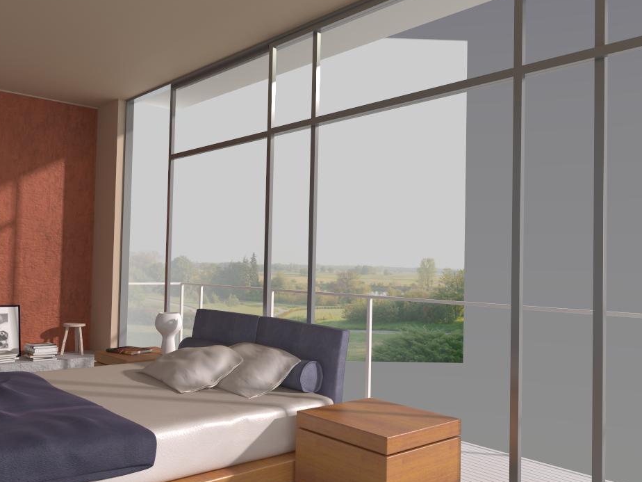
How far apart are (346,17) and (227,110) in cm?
2027

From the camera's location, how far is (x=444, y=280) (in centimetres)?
2415

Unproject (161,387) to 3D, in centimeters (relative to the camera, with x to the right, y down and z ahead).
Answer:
(-96, 88, 368)

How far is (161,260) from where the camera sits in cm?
2363

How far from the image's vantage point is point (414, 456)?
2.86 metres

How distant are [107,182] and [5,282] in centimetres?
154

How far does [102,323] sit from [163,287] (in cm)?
1697

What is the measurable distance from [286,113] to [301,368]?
21276 millimetres

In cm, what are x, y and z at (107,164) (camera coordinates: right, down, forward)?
(-247, -88, 710)

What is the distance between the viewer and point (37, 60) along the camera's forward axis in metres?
5.65

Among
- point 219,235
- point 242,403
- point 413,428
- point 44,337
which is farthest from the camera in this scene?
point 219,235

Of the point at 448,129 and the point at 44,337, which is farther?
the point at 448,129

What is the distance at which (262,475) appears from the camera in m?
3.08

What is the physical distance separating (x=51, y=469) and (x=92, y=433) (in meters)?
0.22

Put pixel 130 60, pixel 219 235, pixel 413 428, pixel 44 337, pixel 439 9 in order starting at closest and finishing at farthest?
pixel 413 428
pixel 439 9
pixel 130 60
pixel 44 337
pixel 219 235

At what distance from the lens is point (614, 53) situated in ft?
9.86

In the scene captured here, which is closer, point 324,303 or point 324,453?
point 324,453

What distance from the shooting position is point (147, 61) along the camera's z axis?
18.5 feet

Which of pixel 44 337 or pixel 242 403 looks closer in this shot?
pixel 242 403

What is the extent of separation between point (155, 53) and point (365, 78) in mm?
19736

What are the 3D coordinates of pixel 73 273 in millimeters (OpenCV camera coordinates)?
(-2883, 381, 7146)

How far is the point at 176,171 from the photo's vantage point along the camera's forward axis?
23800 millimetres

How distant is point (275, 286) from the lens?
78.1 ft
